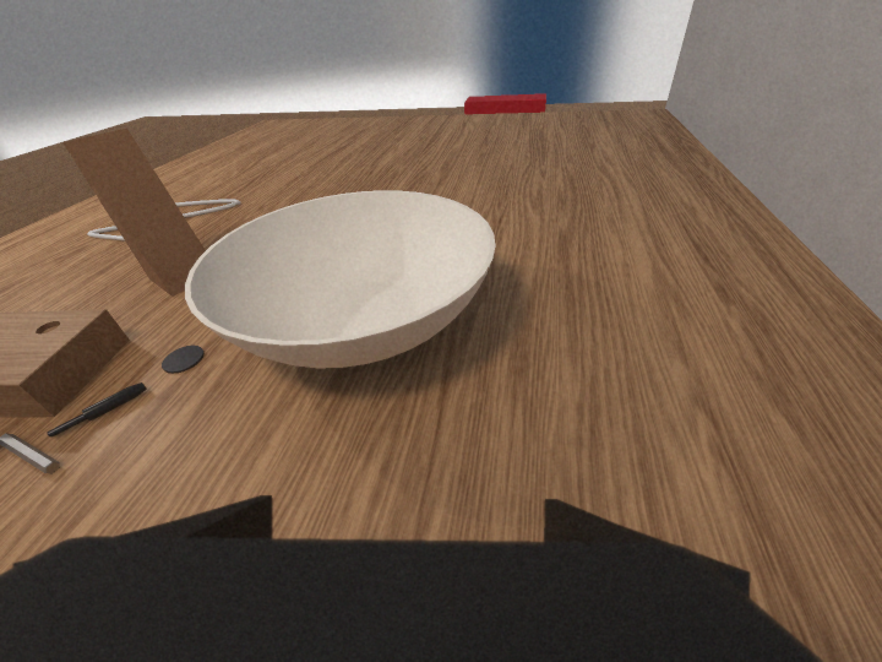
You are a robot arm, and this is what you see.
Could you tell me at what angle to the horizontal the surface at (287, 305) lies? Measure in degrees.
33 deg

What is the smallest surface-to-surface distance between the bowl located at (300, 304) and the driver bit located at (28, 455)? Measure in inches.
4.0 inches

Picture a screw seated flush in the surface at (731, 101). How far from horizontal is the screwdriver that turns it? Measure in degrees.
0 deg

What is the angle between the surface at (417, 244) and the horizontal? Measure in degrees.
47 deg

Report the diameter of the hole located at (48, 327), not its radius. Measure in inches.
0.5 inches

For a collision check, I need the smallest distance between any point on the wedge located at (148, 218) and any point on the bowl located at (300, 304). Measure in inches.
3.1 inches

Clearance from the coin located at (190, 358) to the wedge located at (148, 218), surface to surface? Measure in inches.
3.2 inches

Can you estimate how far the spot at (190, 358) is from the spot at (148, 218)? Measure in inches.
5.4 inches

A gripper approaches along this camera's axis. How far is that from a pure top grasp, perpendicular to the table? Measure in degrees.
50 deg

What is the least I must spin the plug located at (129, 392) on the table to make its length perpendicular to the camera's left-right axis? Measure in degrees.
48 deg

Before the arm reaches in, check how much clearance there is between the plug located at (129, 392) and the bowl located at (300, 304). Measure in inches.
2.5 inches

